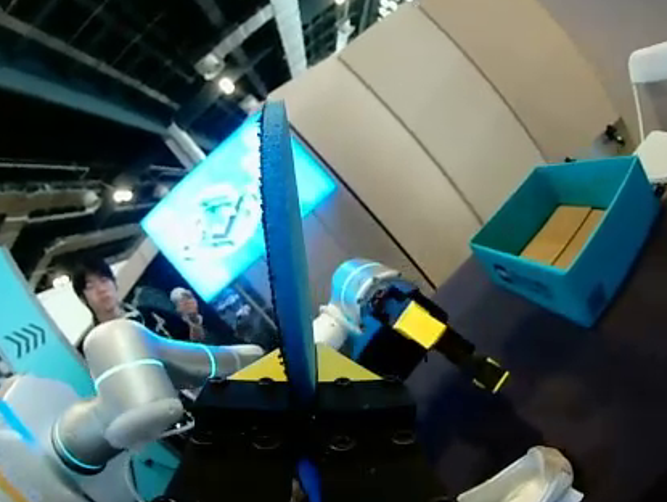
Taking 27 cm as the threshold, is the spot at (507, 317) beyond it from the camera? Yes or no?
Yes.
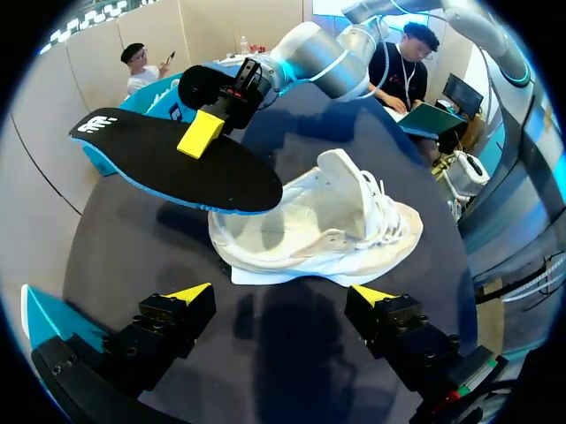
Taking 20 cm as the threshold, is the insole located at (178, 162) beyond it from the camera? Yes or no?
No.
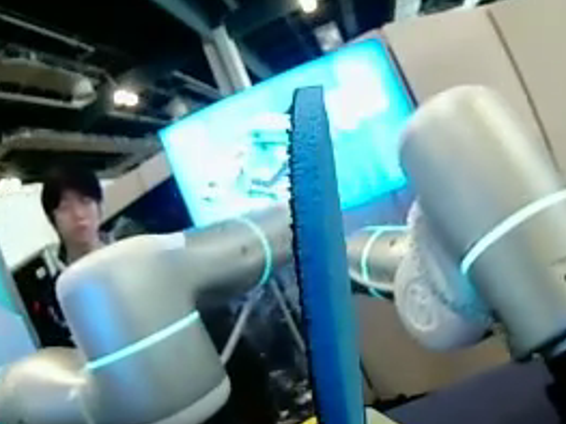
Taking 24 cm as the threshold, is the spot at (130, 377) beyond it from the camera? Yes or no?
Yes.
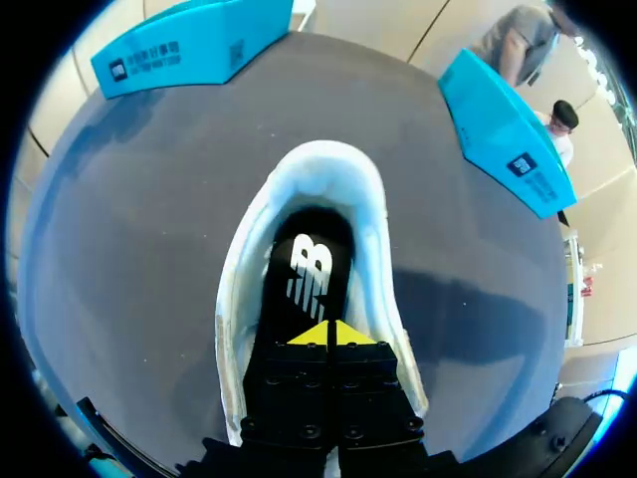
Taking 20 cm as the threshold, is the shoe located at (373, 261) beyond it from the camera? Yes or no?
No.
